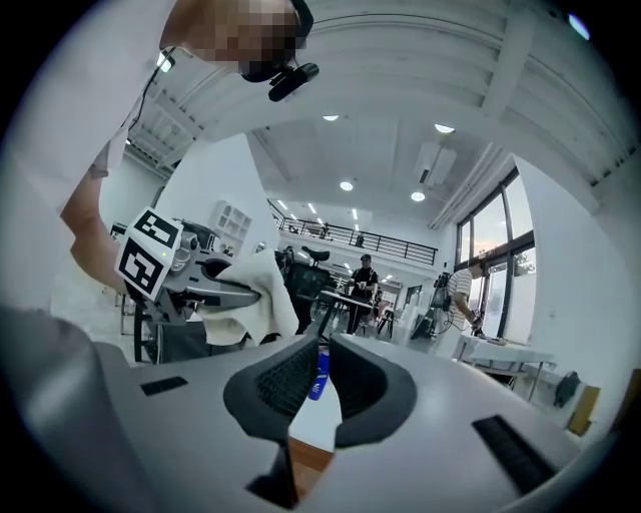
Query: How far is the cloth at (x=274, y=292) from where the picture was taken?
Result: 0.21 m
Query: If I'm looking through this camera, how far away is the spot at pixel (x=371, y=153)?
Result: 4.76 m
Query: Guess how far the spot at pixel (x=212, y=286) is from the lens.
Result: 0.18 m
